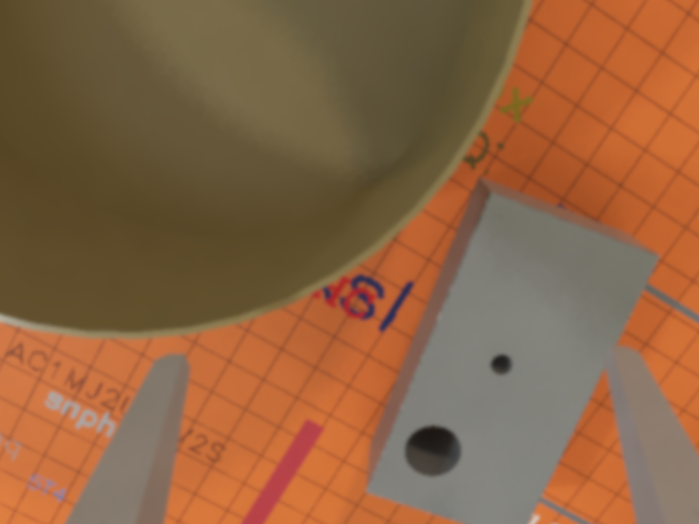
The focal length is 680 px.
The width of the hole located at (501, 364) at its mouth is 0.6 centimeters.
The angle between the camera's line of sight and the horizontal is 74 deg.
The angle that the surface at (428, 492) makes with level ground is 0 deg.
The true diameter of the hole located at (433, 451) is 1.7 centimeters.
